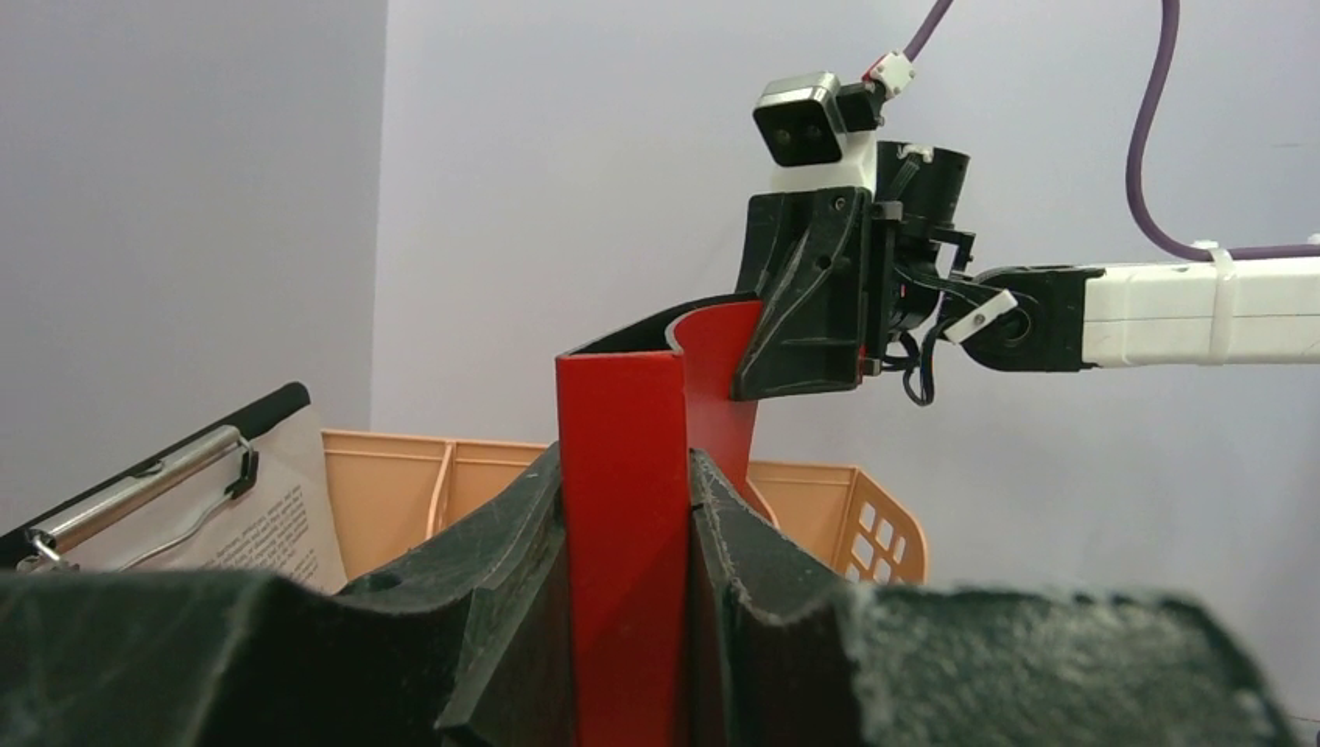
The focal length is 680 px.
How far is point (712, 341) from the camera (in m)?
0.280
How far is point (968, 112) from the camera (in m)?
0.603
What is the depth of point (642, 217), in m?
0.612
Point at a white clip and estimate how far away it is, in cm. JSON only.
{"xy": [1225, 273], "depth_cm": 34.2}
